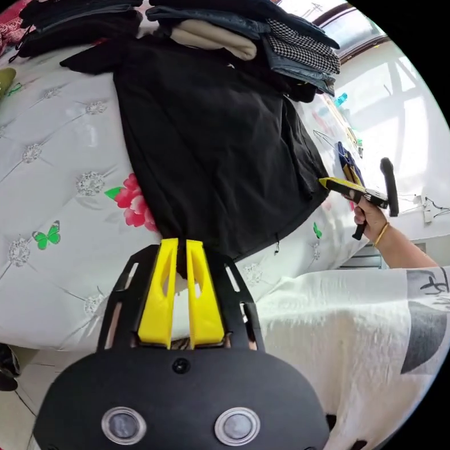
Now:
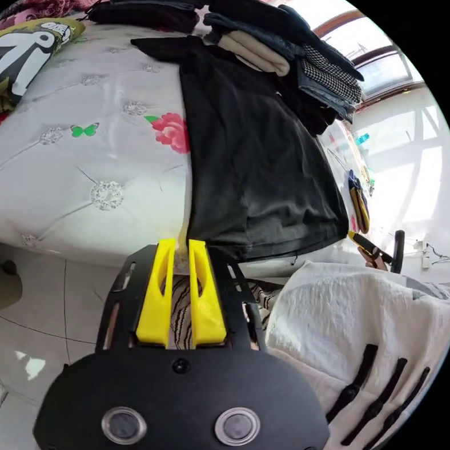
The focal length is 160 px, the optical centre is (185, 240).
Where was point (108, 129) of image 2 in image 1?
[71, 225]
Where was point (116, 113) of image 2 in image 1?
[71, 198]
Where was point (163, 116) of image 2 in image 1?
[126, 182]
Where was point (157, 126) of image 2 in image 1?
[123, 202]
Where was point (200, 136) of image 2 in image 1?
[176, 200]
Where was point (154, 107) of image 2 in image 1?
[112, 172]
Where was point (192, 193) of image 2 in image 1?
[182, 277]
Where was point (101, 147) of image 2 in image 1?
[73, 256]
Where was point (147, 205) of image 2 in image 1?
hidden
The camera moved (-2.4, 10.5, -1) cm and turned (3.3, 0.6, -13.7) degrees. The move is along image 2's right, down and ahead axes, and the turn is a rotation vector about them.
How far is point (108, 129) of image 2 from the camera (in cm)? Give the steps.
Match in image 1: (71, 225)
Lens distortion: too large to triangulate
Estimated depth: about 16.0 cm
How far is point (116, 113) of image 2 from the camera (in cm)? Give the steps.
Match in image 1: (71, 198)
Lens distortion: too large to triangulate
Estimated depth: about 16.6 cm
